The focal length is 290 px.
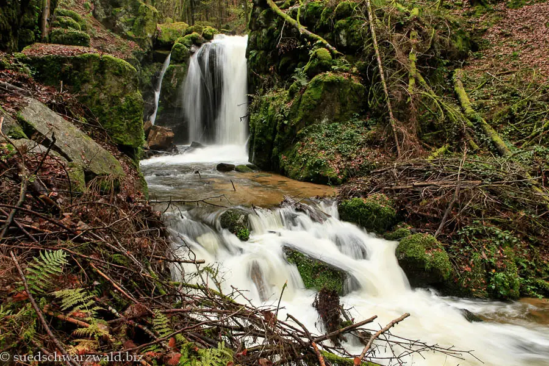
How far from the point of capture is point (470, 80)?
10734 mm

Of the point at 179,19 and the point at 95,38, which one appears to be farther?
the point at 179,19

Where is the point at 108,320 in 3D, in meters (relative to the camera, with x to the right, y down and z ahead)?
(-1.06, 0.88, 1.86)

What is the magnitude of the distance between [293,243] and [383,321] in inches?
82.2

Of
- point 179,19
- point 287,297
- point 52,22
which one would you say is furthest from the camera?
point 179,19

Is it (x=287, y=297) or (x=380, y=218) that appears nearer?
(x=287, y=297)

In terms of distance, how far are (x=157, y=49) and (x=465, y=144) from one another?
1997 centimetres

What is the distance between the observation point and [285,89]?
12.2m

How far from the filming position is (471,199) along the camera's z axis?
234 inches

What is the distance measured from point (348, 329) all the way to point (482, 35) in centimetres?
1625

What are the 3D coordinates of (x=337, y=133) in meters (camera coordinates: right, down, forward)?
(2.18, -1.72, 10.03)

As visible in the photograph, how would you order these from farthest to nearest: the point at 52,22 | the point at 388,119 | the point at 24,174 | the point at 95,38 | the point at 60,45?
the point at 95,38 > the point at 52,22 > the point at 388,119 > the point at 60,45 > the point at 24,174

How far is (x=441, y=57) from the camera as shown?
11.9m

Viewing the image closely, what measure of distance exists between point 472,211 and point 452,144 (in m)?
3.25

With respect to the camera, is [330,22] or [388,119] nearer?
[388,119]

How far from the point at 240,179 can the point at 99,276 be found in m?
7.94

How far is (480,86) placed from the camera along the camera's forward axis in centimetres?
1019

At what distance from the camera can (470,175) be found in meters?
6.48

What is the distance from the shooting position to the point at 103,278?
2117 mm

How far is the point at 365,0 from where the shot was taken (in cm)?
1115

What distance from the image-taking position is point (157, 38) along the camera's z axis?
2023cm

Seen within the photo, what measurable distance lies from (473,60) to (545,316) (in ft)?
36.5

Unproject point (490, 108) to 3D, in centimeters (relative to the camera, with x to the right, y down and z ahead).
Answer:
(682, -234, 915)
